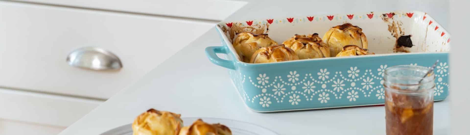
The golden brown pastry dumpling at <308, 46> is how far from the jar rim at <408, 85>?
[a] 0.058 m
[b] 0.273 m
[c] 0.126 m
b

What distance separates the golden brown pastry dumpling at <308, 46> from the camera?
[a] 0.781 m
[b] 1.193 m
b

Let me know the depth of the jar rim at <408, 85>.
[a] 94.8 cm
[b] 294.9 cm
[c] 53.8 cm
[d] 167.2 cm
a

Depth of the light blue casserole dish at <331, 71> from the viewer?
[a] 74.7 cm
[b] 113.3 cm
b

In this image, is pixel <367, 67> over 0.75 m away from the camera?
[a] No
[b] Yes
b

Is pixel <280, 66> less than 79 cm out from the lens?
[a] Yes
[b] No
b

